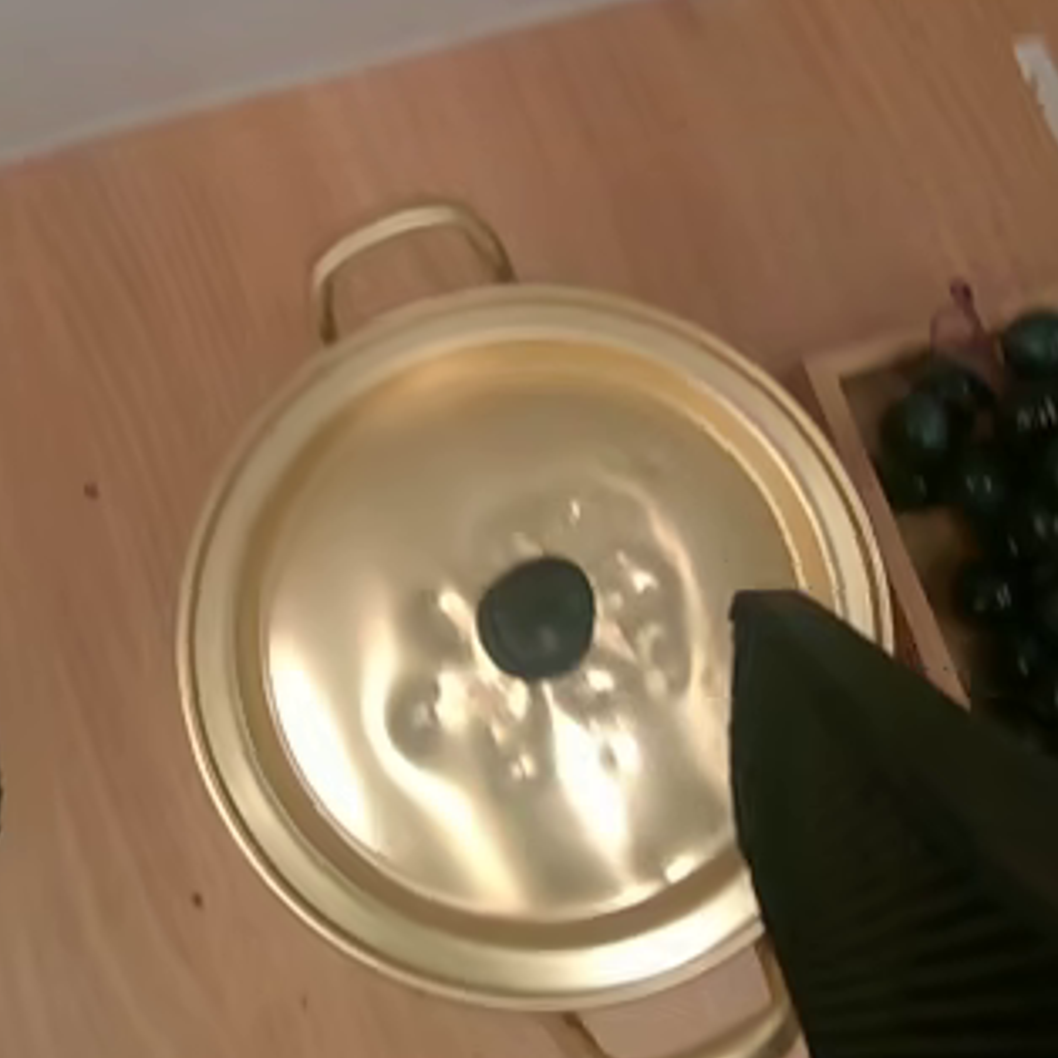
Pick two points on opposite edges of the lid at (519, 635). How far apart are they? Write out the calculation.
Physical size: about 16.7 cm
Edges: (375, 962), (662, 315)
Apparent size = sqrt((662 - 375)^2 + (962 - 315)^2) = 708 px
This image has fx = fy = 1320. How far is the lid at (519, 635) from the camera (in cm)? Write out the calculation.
Depth = focal length * physical size / apparent size = 1320 * 16.7 / 708 = 31.1 cm
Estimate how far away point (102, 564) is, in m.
0.39
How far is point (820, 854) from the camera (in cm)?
9.6
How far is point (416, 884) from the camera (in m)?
0.30
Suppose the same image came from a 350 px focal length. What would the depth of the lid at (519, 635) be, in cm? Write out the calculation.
Depth = focal length * physical size / apparent size = 350 * 16.7 / 708 = 8.3 cm
